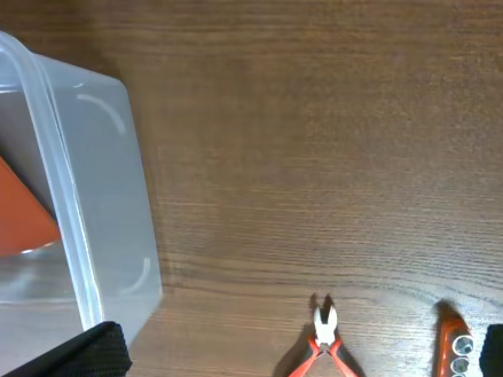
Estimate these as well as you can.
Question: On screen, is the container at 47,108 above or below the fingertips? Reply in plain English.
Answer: In the image, the container at 47,108 is above the fingertips.

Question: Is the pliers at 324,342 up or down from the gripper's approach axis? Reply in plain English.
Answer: In the gripper's frame, the vertical direction toward the pliers at 324,342 is down.

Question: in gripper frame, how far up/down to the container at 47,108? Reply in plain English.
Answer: The TCP, moving up or down in the gripper's frame to center on the container at 47,108, needs to go 4.4 cm up.

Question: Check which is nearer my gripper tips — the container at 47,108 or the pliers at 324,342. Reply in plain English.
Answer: Checking the container at 47,108 against the pliers at 324,342, the one nearer my gripper is the container.

